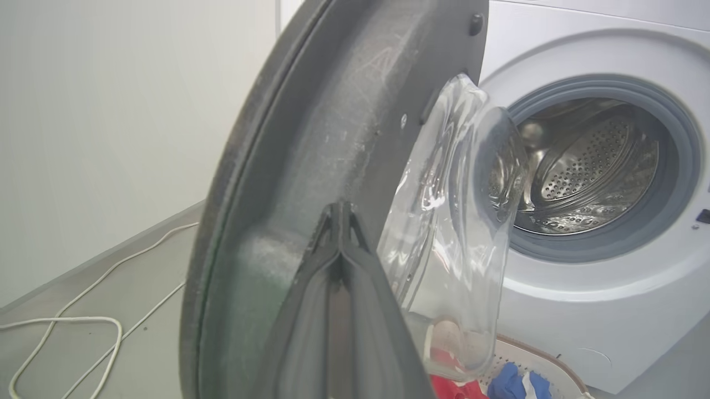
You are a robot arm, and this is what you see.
Compute the depth of the surface at (139,154) in camera coordinates. Reply in plain English.
Answer: The surface at (139,154) sits about 73.7 cm away.
Who's farther from the camera here, the surface at (632,231) or the surface at (594,110)? Reply in plain English.
Answer: the surface at (594,110)
Tell me the distance from the viewpoint to the surface at (587,21). Reply in plain English.
Answer: I'd say 36.1 cm.
Can you tell how far the surface at (523,368) is from the camera? Reply in plain English.
Answer: Around 54.6 cm.
Could you estimate how far the surface at (552,336) is from the camera? Reply in plain English.
Answer: 57.3 cm.
Checking: how far is the surface at (523,368) from the surface at (552,336)? Reply in plain English.
Answer: It comes to 9.8 cm.
